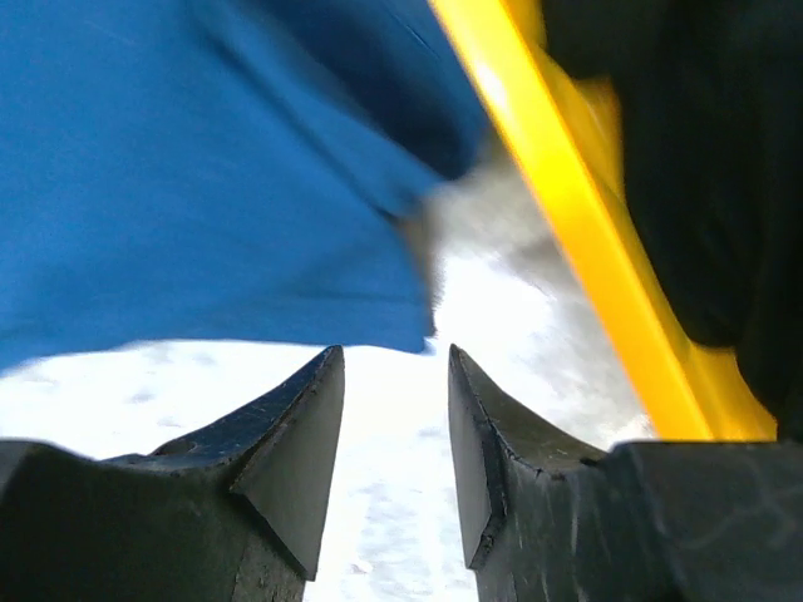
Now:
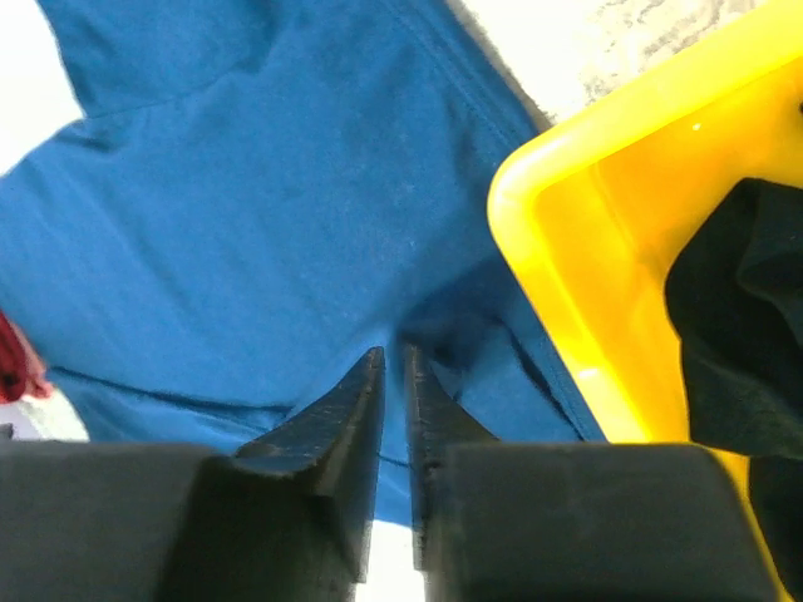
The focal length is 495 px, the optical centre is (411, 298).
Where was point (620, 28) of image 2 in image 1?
out of view
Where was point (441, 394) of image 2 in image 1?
on the gripper
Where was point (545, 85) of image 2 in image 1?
out of view
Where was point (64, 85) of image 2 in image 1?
out of view
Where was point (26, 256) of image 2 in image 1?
out of view
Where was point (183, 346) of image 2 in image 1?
out of view
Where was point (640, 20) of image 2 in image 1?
out of view
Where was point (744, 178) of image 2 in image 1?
out of view
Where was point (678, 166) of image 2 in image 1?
out of view
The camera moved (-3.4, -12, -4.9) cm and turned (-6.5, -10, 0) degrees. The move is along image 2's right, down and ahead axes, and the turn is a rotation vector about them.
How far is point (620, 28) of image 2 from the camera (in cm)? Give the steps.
In image 1: out of view, so can't triangulate
Depth by eye ≈ 15.0 cm
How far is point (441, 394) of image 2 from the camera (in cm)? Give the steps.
In image 1: it moves with the camera, so can't triangulate
Depth by eye ≈ 10.6 cm
